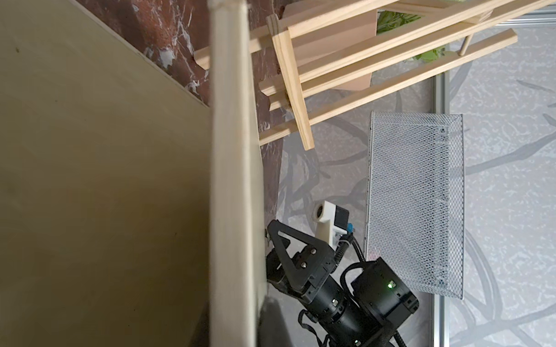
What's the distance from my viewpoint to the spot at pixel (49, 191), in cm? ~13.4 centimetres
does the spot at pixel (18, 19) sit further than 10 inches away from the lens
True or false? false
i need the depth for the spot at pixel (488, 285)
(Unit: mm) ~760 millimetres
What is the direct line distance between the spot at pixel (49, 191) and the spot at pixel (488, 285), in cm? ~86.4 centimetres
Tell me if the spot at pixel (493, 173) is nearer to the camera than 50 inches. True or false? true
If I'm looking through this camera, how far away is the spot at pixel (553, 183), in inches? ~29.9 inches
